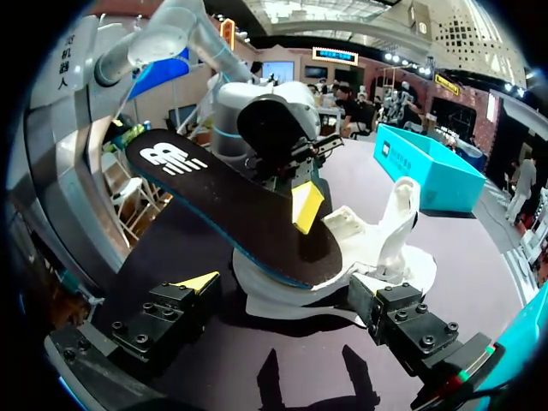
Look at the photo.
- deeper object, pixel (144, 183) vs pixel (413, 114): Pixel (413, 114).
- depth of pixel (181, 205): 39 cm.
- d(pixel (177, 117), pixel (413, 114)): 391 cm.
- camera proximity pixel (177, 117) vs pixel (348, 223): Pixel (348, 223).
